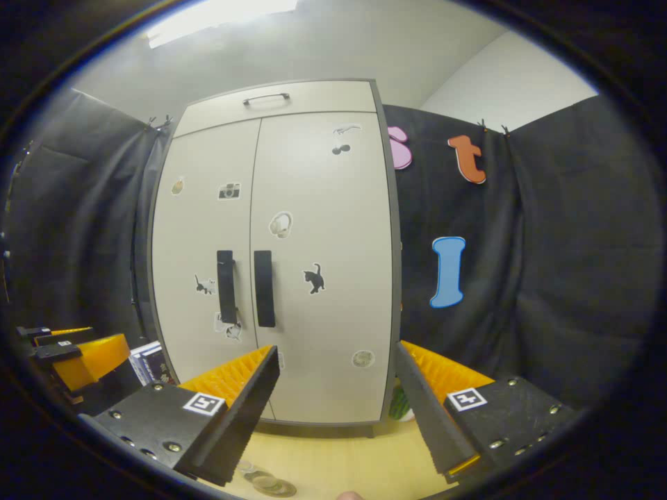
Point <484, 118> has a depth from the camera of 85.5 centimetres.
Between point <417, 408> and point <314, 243>, the one that lies farther from the camera is point <314, 243>.
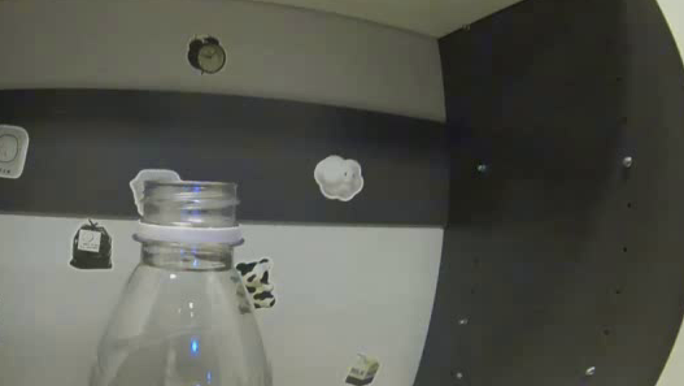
Point <388, 51> has a depth from the camera of 41.5 centimetres.
Between point <483, 139> and point <27, 156>, the one that lies farther from the camera is point <483, 139>.
